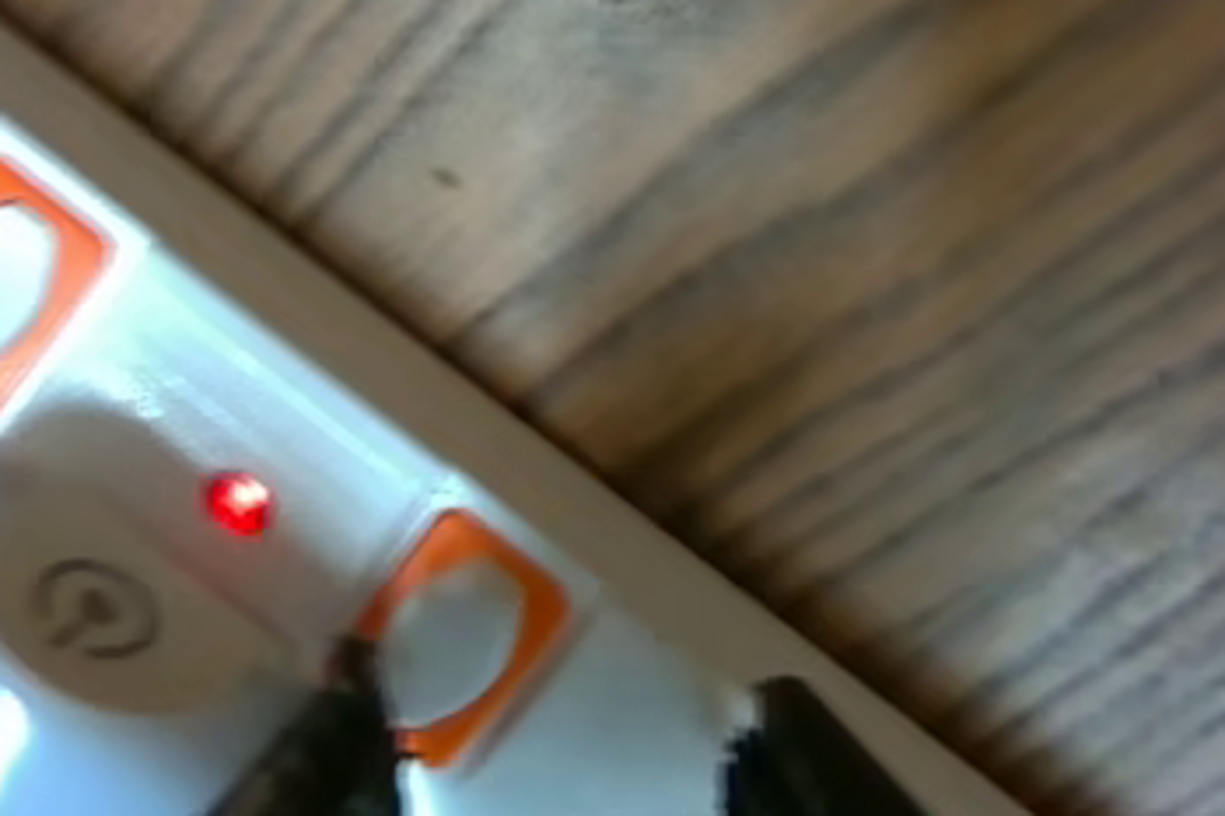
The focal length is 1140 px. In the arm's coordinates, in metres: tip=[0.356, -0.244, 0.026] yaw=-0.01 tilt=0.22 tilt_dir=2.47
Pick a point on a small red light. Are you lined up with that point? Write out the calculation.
Small red light: at (236, 495)
Where the gripper would land: (606, 656)
Gap right in the picture ~ -0.034 m
Gap up in the picture ~ 0.015 m
Picture right, in the arm's axes = (cos(yaw), sin(yaw)) = (cos(-0.01), sin(-0.01)) = (1.000, -0.010)
Picture up, in the arm's axes = (-sin(yaw), cos(yaw)) = (0.010, 1.000)
Move = gap right * picture right + gap up * picture up = -0.034 * (1.000, -0.010) + 0.015 * (0.010, 1.000) = (-0.034, 0.015) m
Goal = tip + move = (0.356, -0.244) + (-0.034, 0.015) = (0.322, -0.229) m
Distance to move = sqrt((-0.034)**2 + 0.015**2) = 0.037 m
Lined up (within 0.02 m)? 0.037 >= 0.02, so no
